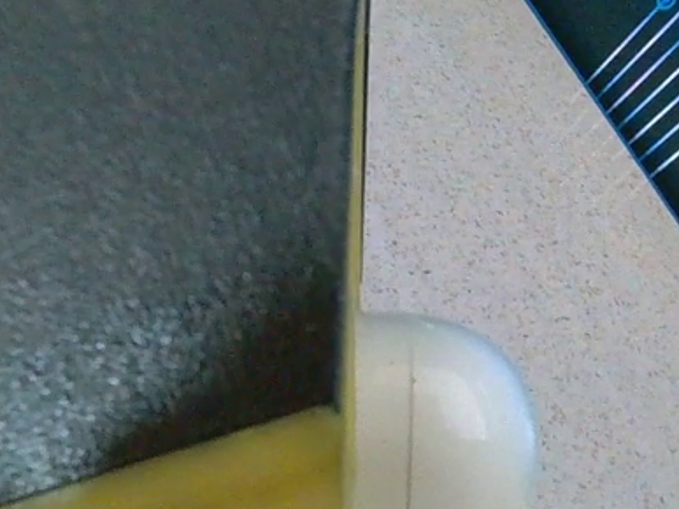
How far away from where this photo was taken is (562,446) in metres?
0.393

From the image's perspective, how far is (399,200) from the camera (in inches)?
17.79

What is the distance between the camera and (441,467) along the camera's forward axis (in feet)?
0.216

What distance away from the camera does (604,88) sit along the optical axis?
0.644m

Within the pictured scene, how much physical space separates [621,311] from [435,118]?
192 millimetres

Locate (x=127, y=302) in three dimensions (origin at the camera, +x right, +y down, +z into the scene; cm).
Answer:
(-1.3, 0.3, 4.1)

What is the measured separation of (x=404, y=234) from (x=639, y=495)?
0.686 feet

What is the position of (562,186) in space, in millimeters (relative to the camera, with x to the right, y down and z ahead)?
(170, -51, 531)

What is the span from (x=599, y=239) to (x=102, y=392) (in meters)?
0.516

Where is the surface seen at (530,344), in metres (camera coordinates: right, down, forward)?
(0.119, 0.057, 0.428)

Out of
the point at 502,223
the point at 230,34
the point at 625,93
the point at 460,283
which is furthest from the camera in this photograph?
the point at 625,93

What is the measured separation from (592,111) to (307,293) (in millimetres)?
625

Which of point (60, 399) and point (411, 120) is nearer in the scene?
point (60, 399)

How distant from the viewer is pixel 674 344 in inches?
18.96

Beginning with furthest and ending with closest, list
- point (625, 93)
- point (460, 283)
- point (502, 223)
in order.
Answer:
point (625, 93) → point (502, 223) → point (460, 283)

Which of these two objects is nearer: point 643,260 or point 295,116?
point 295,116

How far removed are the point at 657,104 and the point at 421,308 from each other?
1.112 ft

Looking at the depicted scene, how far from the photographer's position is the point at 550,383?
0.415 m

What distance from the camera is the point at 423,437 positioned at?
6.6 centimetres

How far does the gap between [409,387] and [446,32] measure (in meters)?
0.561

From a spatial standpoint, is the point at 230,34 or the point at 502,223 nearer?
the point at 230,34

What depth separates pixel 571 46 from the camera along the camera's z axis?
0.672m

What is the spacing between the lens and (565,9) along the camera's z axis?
0.672 meters
